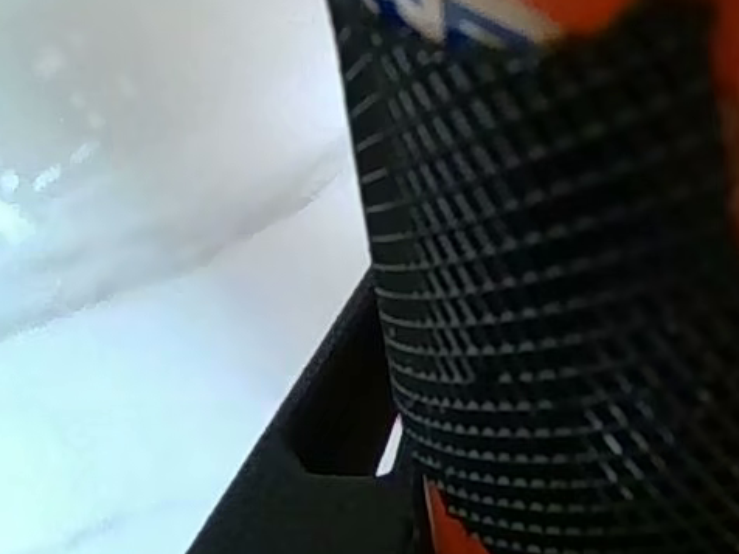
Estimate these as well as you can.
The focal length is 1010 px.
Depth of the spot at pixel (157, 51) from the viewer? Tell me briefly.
Roughly 38.9 centimetres.

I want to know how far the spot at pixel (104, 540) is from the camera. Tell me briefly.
Roughly 50.9 centimetres.

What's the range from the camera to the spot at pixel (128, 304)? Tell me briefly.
44.5 centimetres.

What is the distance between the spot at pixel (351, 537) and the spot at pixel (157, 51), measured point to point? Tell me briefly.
Straight line: 32.8 centimetres.

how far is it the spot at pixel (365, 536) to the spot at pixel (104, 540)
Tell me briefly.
About 44.9 centimetres.

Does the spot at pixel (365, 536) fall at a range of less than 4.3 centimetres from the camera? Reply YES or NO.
NO

